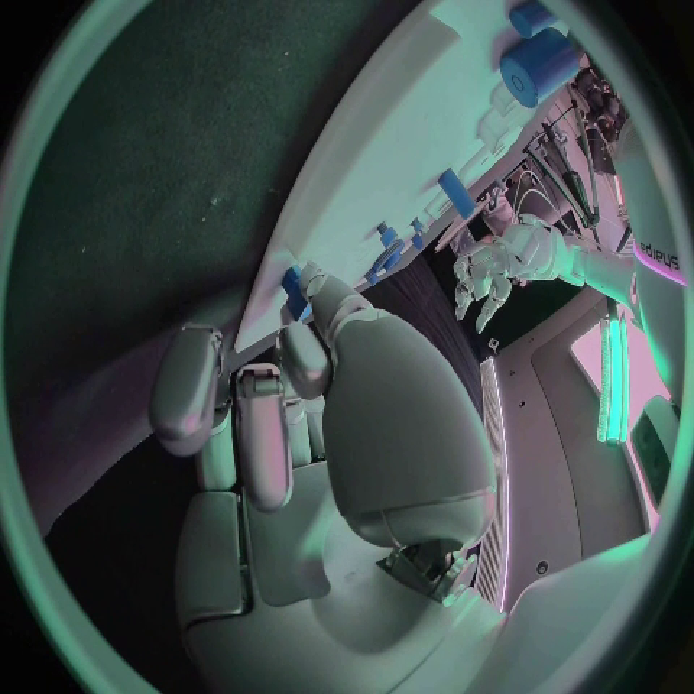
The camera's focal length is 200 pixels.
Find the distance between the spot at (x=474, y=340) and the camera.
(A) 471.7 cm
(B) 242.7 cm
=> B
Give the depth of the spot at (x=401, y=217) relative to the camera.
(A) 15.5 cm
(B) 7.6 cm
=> A
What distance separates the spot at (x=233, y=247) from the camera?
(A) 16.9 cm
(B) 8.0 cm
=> B
